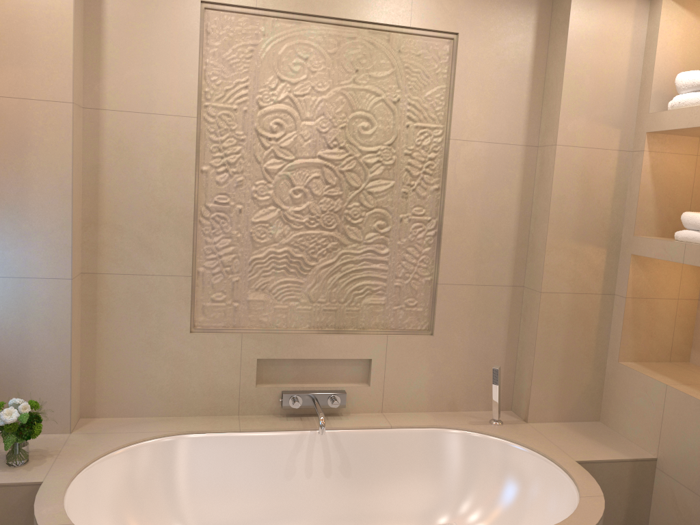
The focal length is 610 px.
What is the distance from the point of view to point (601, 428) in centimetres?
274

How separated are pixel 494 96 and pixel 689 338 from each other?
1417mm

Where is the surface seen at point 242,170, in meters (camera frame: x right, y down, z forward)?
(-0.44, -0.38, 2.50)

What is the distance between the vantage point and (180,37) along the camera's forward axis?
7.73 feet

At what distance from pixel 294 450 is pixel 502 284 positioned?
1.18 metres

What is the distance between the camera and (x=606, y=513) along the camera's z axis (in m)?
2.44

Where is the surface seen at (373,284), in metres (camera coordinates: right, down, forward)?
(0.10, 0.10, 2.68)

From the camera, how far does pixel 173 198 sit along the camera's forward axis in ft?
7.98

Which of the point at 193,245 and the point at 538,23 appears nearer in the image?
the point at 193,245

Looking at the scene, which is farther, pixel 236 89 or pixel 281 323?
pixel 281 323

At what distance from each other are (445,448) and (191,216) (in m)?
1.46

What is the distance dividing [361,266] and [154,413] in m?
1.07

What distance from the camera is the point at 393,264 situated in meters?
2.69

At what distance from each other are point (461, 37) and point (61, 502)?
2.29 meters

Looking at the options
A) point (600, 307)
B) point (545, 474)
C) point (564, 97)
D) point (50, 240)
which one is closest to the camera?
point (50, 240)

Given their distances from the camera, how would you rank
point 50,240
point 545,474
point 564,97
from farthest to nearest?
point 564,97
point 545,474
point 50,240

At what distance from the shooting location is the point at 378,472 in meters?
2.54

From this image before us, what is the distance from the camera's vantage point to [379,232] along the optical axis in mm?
2658

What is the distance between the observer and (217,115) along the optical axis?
8.04 ft

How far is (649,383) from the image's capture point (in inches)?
99.0

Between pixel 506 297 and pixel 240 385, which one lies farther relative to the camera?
pixel 506 297

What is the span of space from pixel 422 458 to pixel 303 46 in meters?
1.80

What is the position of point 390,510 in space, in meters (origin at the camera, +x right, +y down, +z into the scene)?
(0.17, 1.03, 2.51)
